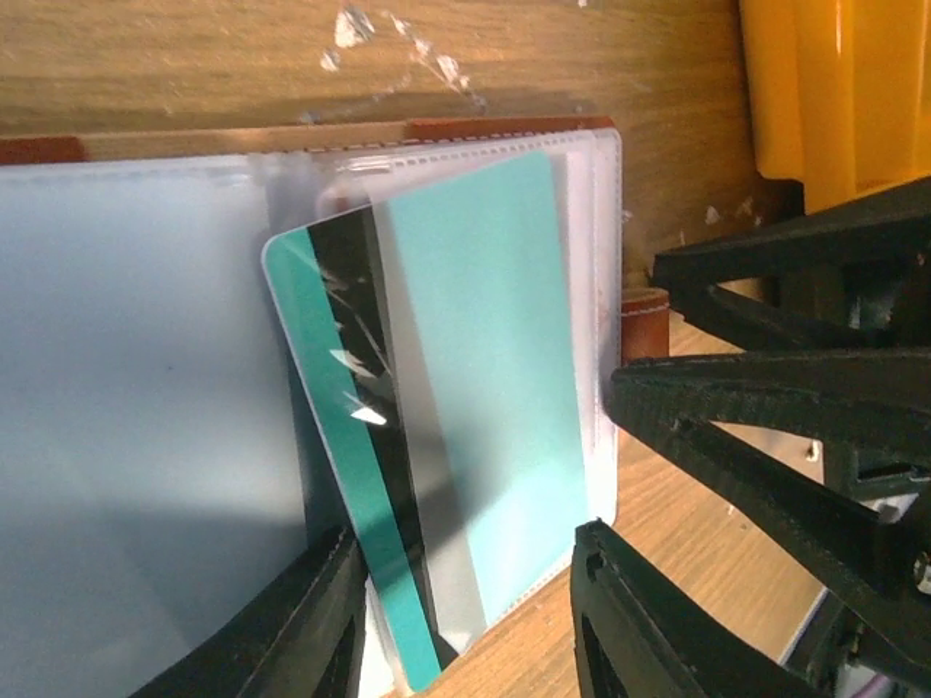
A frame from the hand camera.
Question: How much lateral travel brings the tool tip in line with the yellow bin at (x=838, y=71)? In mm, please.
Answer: 88 millimeters right

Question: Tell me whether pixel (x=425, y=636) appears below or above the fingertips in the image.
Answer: Below

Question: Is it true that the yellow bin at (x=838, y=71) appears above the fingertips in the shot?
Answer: Yes

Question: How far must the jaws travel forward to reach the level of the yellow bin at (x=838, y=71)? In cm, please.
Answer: Around 7.8 centimeters

